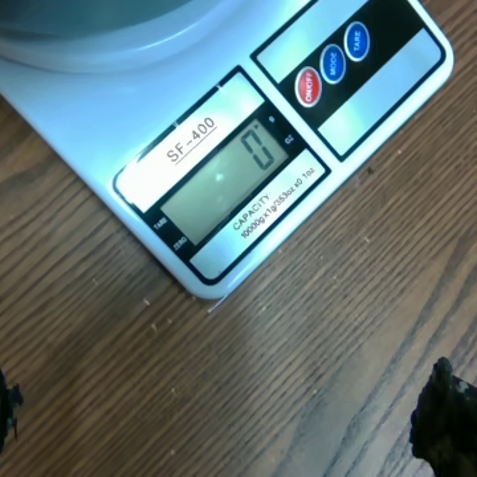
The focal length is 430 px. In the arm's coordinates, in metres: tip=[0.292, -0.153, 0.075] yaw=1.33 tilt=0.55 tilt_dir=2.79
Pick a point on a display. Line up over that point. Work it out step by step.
Display: pixel (224, 183)
Where the gripper would land: (206, 339)
Error right in the image ≈ 0.006 m
Error up in the image ≈ 0.061 m
Image right, in the arm's axes = (cos(yaw), sin(yaw)) = (cos(1.33), sin(1.33)) = (0.238, 0.971)
Image up, in the arm's axes = (-sin(yaw), cos(yaw)) = (-0.971, 0.238)
Move = error right × image right + error up × image up = 0.006 × (0.238, 0.971) + 0.061 × (-0.971, 0.238) = (-0.058, 0.020) m
Target = tip + move = (0.292, -0.153) + (-0.058, 0.020) = (0.234, -0.133) m
Distance to move = √((-0.058)² + 0.020²) = 0.061 m
Lined up already (within 0.02 m)? 0.061 ≥ 0.02, so no
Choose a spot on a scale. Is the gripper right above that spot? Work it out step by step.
Scale: pixel (212, 107)
Where the gripper would land: (206, 339)
Error right in the image ≈ 0.001 m
Error up in the image ≈ 0.090 m
Image right, in the arm's axes = (cos(yaw), sin(yaw)) = (cos(1.33), sin(1.33)) = (0.238, 0.971)
Image up, in the arm's axes = (-sin(yaw), cos(yaw)) = (-0.971, 0.238)
Move = error right × image right + error up × image up = 0.001 × (0.238, 0.971) + 0.090 × (-0.971, 0.238) = (-0.087, 0.022) m
Target = tip + move = (0.292, -0.153) + (-0.087, 0.022) = (0.205, -0.131) m
Distance to move = √((-0.087)² + 0.022²) = 0.090 m
Lined up (within 0.02 m)? 0.090 ≥ 0.02, so no
